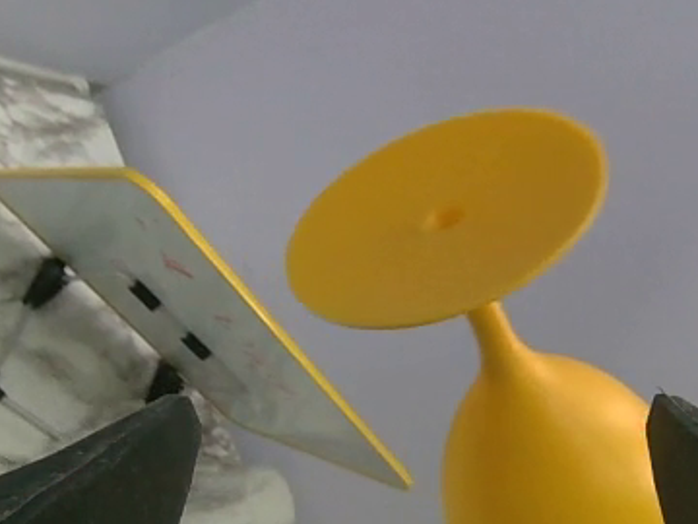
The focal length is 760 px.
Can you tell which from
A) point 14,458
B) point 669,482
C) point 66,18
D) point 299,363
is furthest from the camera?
point 66,18

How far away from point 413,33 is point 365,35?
0.177ft

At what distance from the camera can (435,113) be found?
800 millimetres

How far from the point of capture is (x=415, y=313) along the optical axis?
0.475ft

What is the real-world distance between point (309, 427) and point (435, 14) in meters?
0.436

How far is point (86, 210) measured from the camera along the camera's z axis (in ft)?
1.821

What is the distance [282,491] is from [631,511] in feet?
1.330

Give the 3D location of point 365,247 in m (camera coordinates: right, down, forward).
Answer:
(0.004, -0.003, 0.171)

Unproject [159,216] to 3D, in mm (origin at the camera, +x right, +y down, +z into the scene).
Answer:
(-112, -26, 479)

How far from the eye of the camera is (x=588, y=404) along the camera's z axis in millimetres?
201

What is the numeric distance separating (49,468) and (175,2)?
777 millimetres

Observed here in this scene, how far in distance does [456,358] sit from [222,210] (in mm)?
320

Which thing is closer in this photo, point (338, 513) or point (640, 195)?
point (640, 195)

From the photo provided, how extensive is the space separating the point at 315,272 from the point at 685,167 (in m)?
0.621

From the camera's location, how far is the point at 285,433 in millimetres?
732

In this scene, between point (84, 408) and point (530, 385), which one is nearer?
point (530, 385)

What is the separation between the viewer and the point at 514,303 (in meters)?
0.767

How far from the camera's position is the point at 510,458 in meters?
0.203

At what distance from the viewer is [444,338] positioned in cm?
80.8

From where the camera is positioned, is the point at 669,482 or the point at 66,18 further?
the point at 66,18

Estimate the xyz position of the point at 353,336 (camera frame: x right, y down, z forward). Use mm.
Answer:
(7, 84, 849)

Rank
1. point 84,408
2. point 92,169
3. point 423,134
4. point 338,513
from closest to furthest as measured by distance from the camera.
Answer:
point 423,134 < point 92,169 < point 84,408 < point 338,513

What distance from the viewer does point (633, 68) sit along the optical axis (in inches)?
27.98
